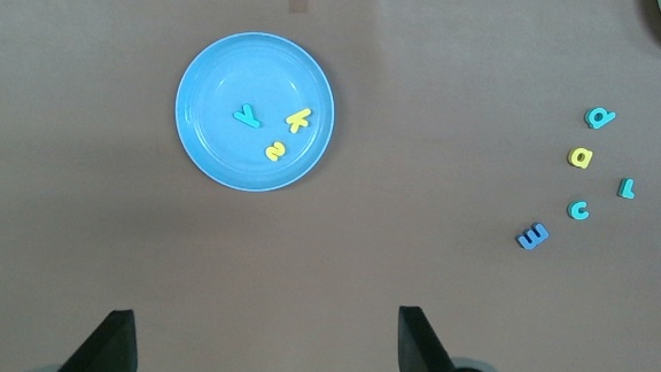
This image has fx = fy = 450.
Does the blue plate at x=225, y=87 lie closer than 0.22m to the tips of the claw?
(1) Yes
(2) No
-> 2
